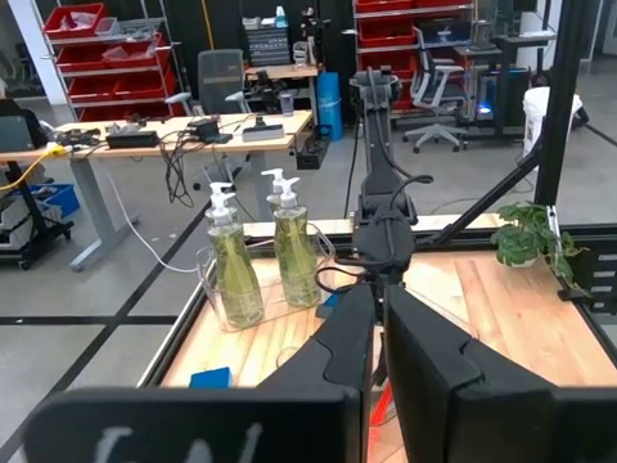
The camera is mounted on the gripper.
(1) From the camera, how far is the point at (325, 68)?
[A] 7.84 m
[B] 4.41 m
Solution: B
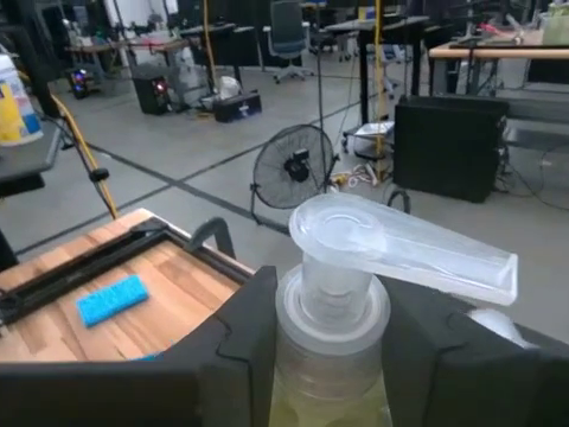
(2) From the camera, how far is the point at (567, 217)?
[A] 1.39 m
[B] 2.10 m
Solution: B
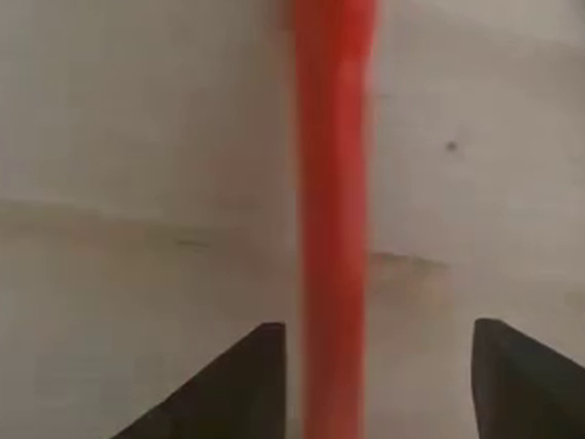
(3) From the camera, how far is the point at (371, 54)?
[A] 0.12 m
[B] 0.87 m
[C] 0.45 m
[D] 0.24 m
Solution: A
